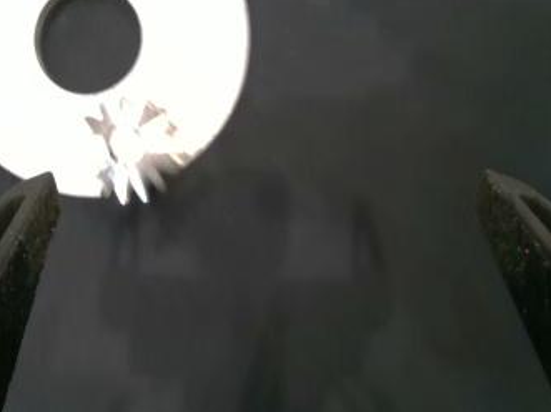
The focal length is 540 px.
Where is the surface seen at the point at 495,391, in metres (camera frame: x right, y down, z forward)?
(0.100, 0.086, 0.259)

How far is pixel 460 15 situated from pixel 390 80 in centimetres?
4.2

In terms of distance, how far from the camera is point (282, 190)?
9.83 inches

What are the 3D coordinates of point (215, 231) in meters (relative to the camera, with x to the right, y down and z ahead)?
(-0.029, 0.012, 0.249)

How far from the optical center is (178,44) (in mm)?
236

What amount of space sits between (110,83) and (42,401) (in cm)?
15.5

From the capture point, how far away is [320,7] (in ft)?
0.813

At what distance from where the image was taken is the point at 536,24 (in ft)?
0.831

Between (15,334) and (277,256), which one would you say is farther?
(277,256)

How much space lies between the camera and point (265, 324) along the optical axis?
0.252 meters

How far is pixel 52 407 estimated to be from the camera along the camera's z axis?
24.7 cm

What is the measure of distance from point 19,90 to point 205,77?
85 mm

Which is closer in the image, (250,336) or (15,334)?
(15,334)

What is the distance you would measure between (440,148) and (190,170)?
113 mm

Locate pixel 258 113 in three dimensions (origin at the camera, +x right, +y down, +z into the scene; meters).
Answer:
(-0.009, -0.042, 0.248)

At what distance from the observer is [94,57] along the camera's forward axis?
24.2 cm

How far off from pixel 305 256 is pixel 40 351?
5.26 inches

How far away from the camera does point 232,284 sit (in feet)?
0.821

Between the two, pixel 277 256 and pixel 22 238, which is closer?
pixel 22 238

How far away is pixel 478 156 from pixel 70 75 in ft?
0.621

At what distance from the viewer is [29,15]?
0.765 feet
